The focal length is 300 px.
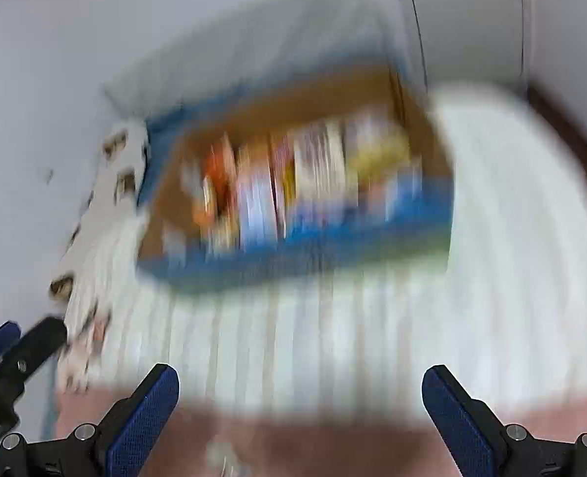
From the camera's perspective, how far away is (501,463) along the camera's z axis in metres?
0.047

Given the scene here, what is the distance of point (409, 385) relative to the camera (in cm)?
26.3

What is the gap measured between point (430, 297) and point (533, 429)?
7.48 inches

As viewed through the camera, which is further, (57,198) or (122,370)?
(57,198)

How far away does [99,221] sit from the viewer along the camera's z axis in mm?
1301

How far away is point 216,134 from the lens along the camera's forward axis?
486 mm

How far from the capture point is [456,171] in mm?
360

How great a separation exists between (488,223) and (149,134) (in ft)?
6.427

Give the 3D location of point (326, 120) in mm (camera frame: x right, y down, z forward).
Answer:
(52, -188, 456)

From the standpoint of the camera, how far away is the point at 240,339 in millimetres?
365

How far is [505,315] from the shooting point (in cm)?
26.1

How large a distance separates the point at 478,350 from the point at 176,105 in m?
2.069

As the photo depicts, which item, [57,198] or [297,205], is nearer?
[297,205]

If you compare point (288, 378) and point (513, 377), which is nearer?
point (513, 377)

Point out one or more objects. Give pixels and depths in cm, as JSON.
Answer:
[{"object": "bedcover", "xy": [499, 291], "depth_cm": 27.4}]

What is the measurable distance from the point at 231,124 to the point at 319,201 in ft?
0.698

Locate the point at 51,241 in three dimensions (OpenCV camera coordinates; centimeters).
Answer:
(-117.7, -3.4, 113.7)

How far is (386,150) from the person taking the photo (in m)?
0.370
